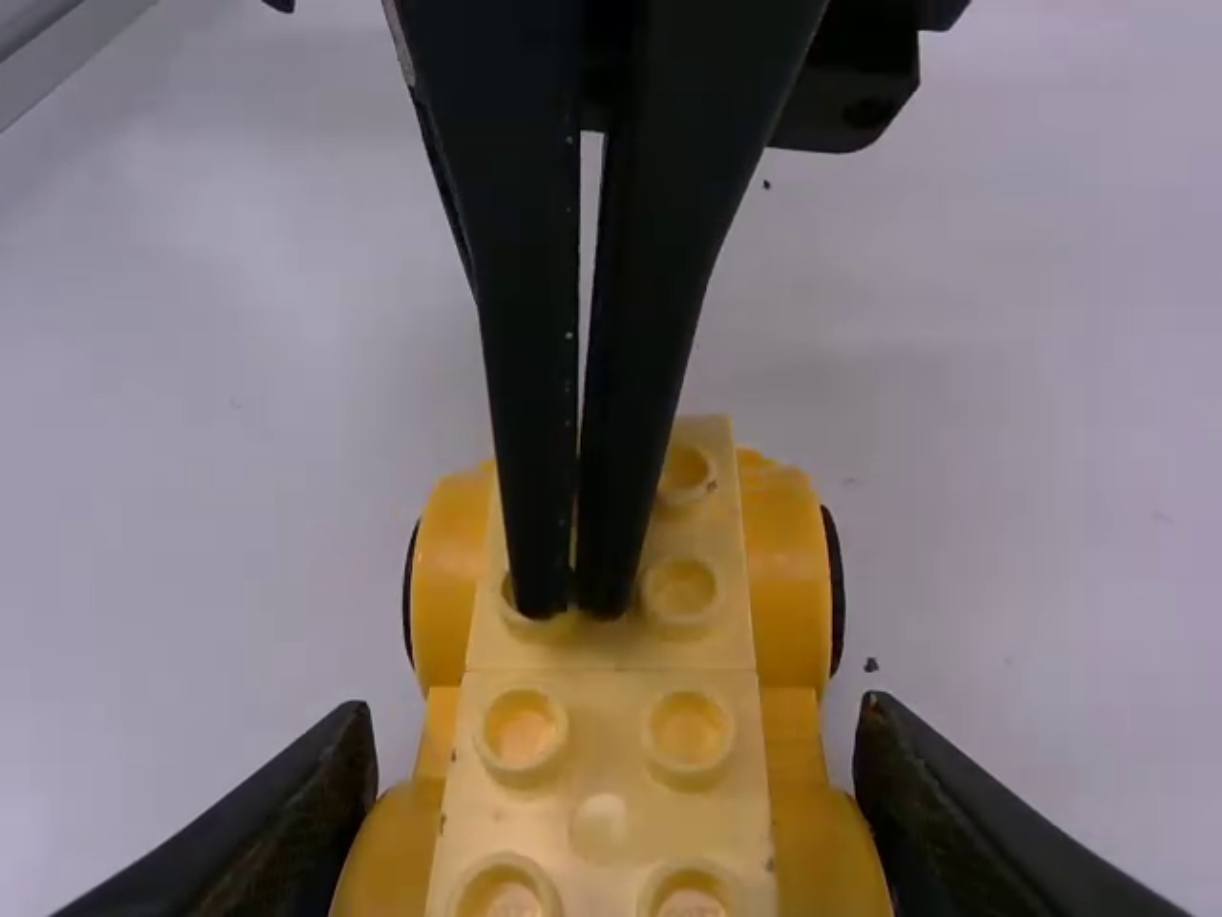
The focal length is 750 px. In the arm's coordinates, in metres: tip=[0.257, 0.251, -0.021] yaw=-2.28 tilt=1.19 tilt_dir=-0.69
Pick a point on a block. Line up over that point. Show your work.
Block: at (608, 791)
Where the gripper would land: (618, 741)
Offset right in the picture ≈ 0.000 m
Offset up in the picture ≈ -0.013 m
Picture right, in the arm's axes = (cos(yaw), sin(yaw)) = (cos(-2.28), sin(-2.28)) = (-0.651, -0.759)
Picture up, in the arm's axes = (-sin(yaw), cos(yaw)) = (0.759, -0.651)
Move = offset right * picture right + offset up * picture up = 0.000 * (-0.651, -0.759) + (-0.013) * (0.759, -0.651) = (-0.010, 0.008) m
Goal = tip + move = (0.257, 0.251) + (-0.010, 0.008) = (0.247, 0.259) m
Distance to move = sqrt((-0.010)^2 + 0.008^2) = 0.013 m
Lined up before the move (within 0.02 m)? 0.013 < 0.02, so yes
